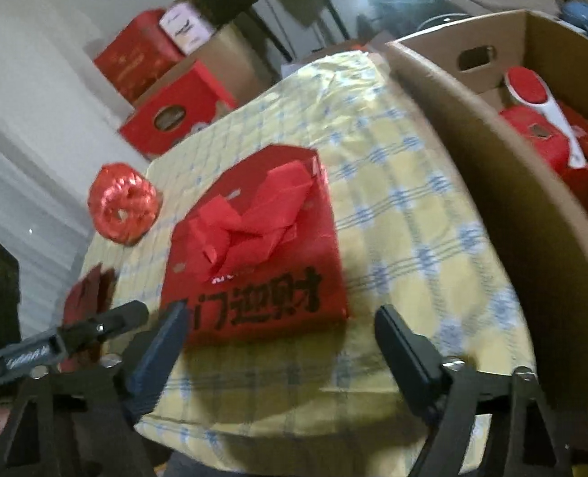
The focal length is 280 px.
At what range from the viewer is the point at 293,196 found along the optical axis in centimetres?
18.0

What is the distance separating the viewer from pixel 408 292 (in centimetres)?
13.9

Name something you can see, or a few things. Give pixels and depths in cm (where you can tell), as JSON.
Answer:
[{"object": "red-and-white brush", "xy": [537, 97]}, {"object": "open cardboard box", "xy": [491, 146], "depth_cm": 13.2}, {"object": "round red foil ball", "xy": [123, 210], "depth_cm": 28.4}, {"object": "yellow checked tablecloth", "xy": [406, 210], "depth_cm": 16.6}]

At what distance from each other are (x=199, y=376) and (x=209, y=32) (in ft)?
2.819

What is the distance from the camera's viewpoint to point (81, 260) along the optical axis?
0.561 meters

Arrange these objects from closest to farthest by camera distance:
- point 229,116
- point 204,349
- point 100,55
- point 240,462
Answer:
point 240,462 < point 204,349 < point 229,116 < point 100,55

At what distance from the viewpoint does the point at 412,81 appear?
21.7 cm

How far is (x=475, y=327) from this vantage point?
4.26 inches

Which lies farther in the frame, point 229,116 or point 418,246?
point 229,116

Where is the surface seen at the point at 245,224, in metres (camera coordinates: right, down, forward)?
(-0.033, -0.010, 0.184)

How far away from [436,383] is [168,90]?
79.5 cm

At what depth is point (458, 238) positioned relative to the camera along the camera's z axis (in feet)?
0.453

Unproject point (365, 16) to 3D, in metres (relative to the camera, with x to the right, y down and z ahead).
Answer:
(0.251, -0.735, 0.688)

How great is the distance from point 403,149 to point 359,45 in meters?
0.652

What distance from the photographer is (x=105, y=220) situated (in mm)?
274

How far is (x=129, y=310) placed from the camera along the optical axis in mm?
151

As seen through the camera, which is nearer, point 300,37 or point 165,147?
point 165,147

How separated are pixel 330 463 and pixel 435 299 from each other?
0.100 meters
